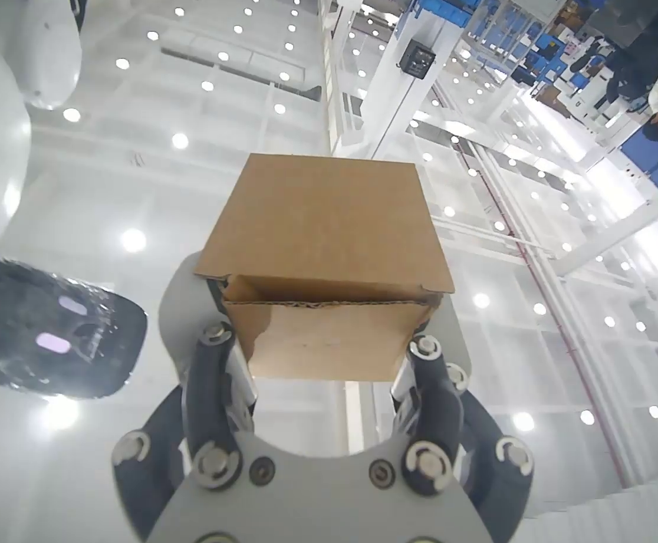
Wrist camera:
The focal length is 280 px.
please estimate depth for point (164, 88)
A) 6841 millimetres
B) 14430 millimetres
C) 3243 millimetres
A) 6841 millimetres
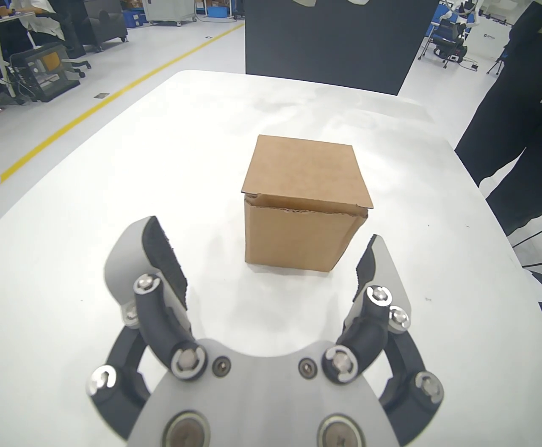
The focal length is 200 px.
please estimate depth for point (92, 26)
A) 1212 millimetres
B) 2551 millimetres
B) 2551 millimetres
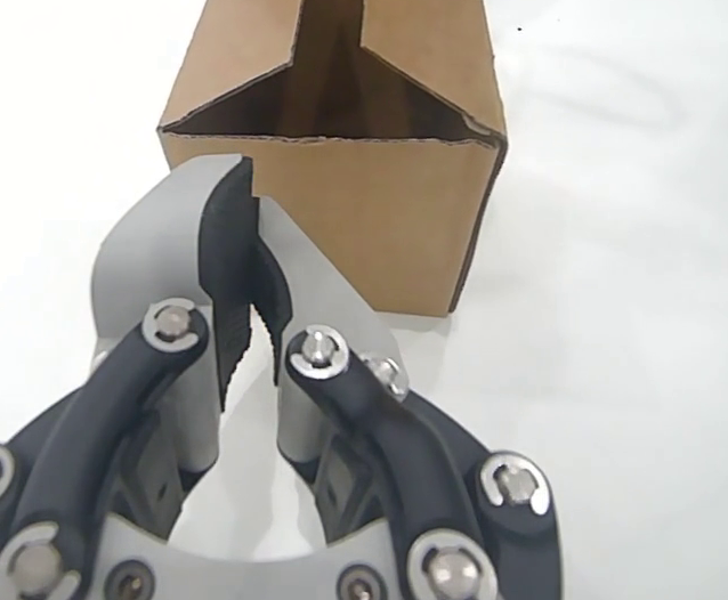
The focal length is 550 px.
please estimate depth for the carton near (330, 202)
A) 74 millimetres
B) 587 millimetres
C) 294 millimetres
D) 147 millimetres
D) 147 millimetres
